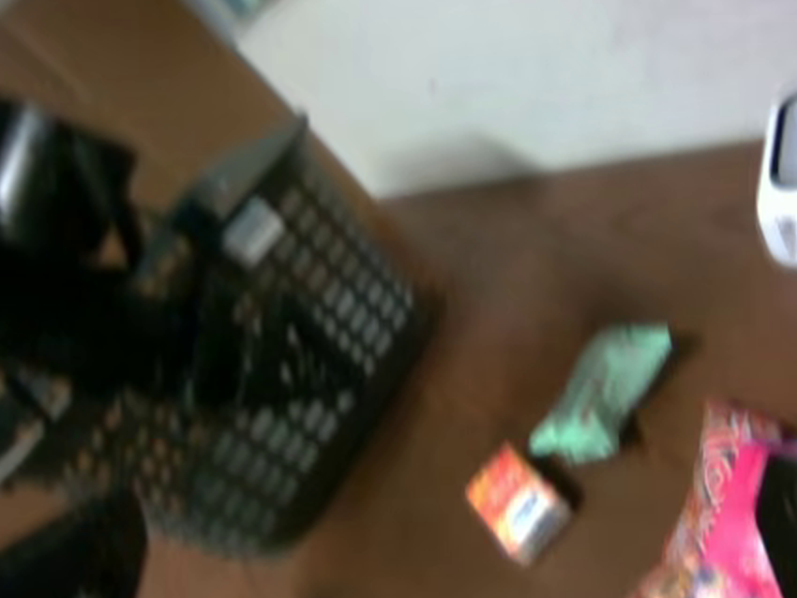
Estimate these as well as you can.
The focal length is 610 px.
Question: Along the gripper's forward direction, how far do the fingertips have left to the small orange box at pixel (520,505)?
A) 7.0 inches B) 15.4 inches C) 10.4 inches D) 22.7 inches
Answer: C

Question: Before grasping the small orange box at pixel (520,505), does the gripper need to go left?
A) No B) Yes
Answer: A

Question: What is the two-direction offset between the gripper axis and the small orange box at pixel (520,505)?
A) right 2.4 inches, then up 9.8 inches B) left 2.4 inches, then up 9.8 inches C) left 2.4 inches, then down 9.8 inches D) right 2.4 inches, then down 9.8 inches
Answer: D

